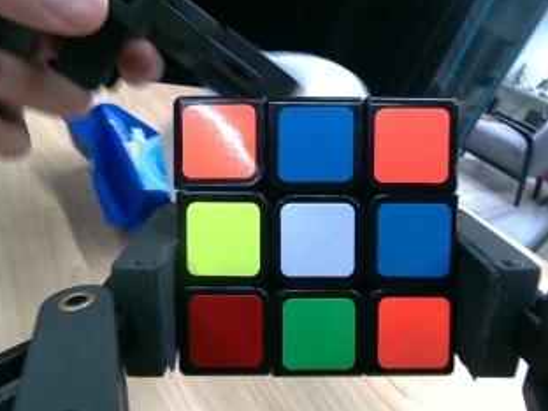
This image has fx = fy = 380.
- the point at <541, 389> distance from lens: 6 cm
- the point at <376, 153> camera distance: 8 cm
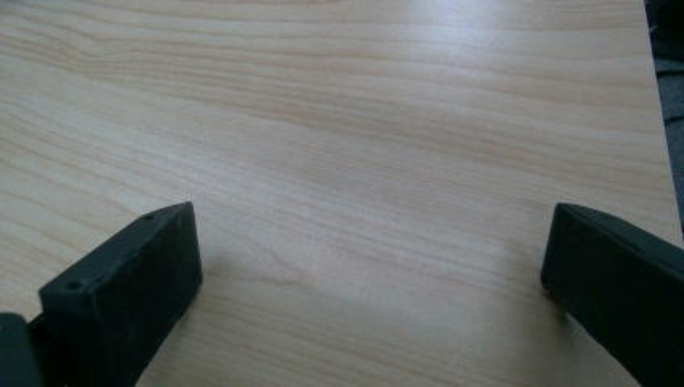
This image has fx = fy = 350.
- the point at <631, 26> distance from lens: 14 cm
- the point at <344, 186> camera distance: 11 cm
